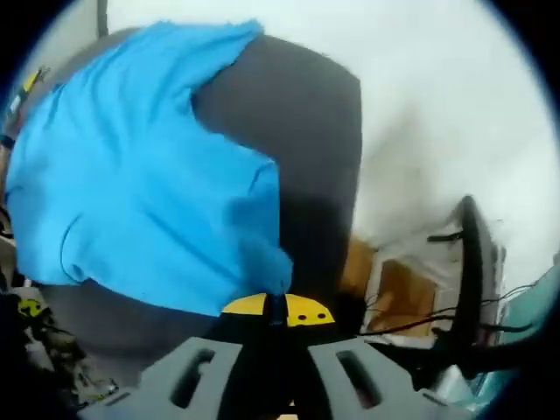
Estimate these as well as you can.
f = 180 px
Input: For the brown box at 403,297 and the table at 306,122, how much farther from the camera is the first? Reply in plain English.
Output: Around 803 mm deeper.
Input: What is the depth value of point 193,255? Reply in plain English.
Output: Close to 115 mm.
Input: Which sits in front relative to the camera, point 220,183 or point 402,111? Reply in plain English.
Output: Should be point 220,183.
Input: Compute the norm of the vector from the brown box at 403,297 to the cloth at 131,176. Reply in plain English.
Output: My estimate is 1529 mm.
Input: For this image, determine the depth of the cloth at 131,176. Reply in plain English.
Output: 115 mm or so.
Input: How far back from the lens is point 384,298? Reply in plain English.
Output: Its depth is about 978 mm.
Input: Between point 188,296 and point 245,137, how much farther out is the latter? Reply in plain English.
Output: Depth difference is 66 mm.
